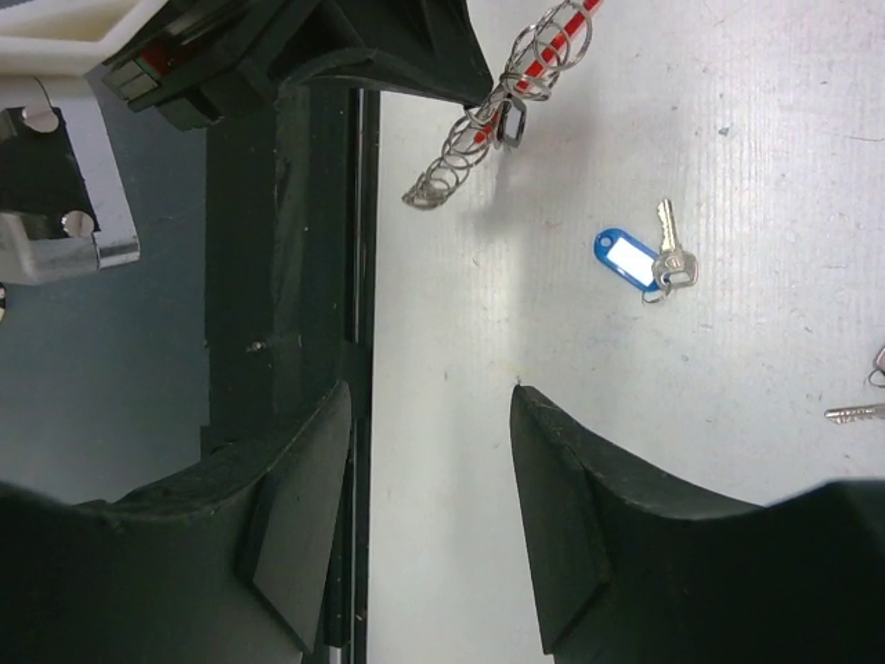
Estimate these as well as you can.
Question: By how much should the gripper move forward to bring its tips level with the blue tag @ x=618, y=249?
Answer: 6.6in

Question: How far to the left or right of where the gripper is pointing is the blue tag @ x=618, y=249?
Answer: right by 4.4in

